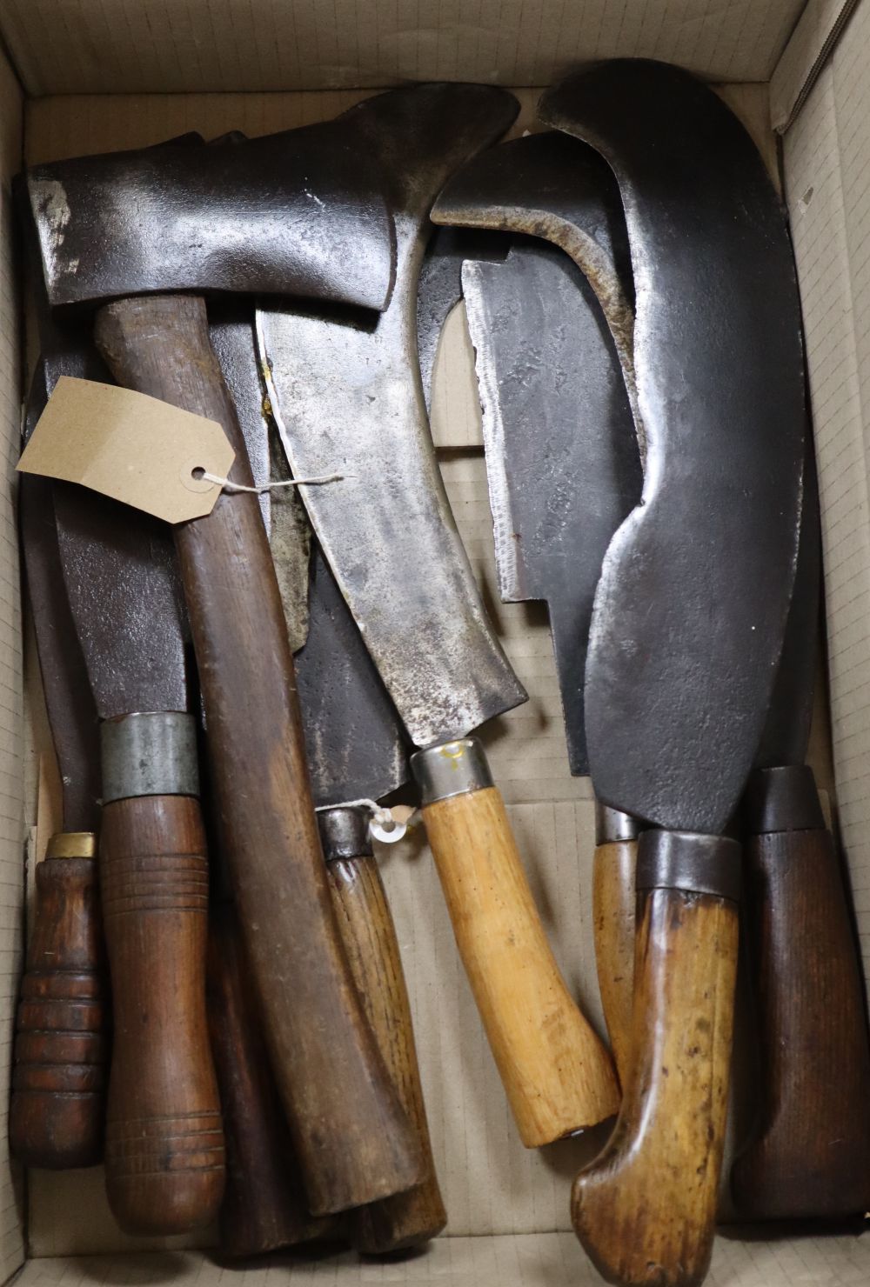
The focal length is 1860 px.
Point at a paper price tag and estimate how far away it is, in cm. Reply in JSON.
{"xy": [130, 448], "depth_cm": 68.3}
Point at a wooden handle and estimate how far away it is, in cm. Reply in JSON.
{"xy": [271, 791], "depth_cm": 66.0}
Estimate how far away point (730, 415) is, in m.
0.696
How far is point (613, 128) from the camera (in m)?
0.727
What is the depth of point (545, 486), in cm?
73.1
